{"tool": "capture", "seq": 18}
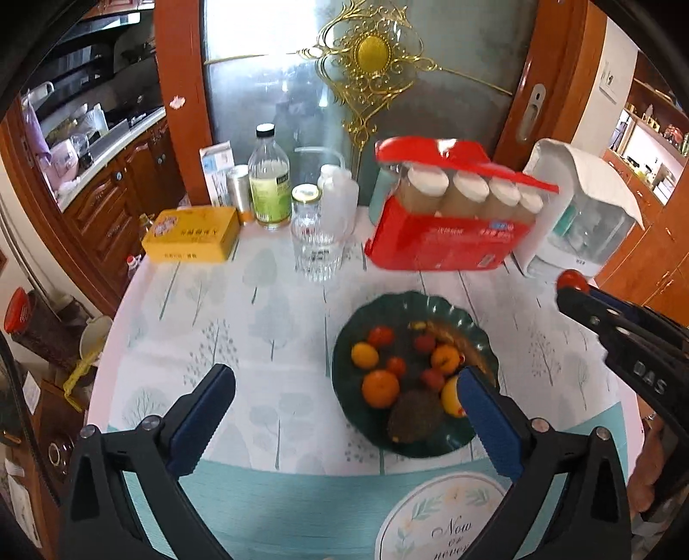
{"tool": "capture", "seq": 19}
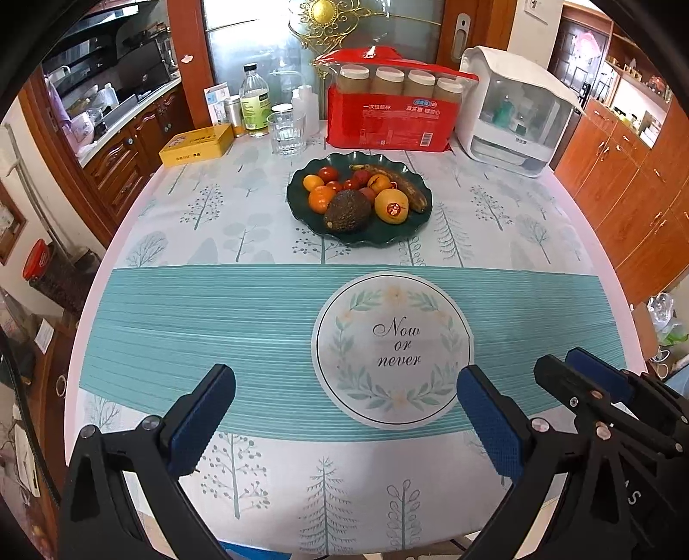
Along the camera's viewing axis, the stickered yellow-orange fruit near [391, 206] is 14.6 inches out.
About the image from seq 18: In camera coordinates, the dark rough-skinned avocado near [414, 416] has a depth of 10.3 inches.
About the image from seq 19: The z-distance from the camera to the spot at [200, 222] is 16.2 inches.
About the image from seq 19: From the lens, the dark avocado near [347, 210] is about 13.8 inches away.
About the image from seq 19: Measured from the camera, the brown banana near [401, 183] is 16.2 inches away.
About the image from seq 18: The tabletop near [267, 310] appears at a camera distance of 15.4 inches.
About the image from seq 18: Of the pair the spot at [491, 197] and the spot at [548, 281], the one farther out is the spot at [548, 281].
